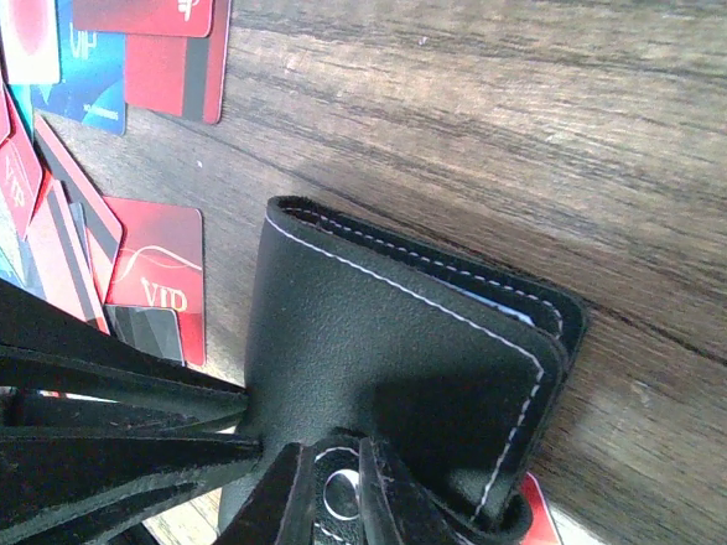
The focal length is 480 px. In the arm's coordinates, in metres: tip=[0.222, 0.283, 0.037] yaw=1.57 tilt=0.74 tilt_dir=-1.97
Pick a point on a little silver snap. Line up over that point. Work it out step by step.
Little silver snap: pixel (339, 493)
Going straight down, the gripper lands at: (353, 461)
Offset right in the image ≈ -0.004 m
Offset up in the image ≈ -0.009 m
Image right, in the arm's axes = (cos(yaw), sin(yaw)) = (cos(1.57), sin(1.57)) = (0.001, 1.000)
Image up, in the arm's axes = (-sin(yaw), cos(yaw)) = (-1.000, 0.001)
Move = offset right · image right + offset up · image up = -0.004 · (0.001, 1.000) + (-0.009) · (-1.000, 0.001) = (0.009, -0.004) m
Target = tip + move = (0.222, 0.283) + (0.009, -0.004) = (0.231, 0.279) m
Length of the move = √(0.009² + (-0.004)²) = 0.010 m
Lined up before moving (within 0.02 m)? 0.010 < 0.02, so yes
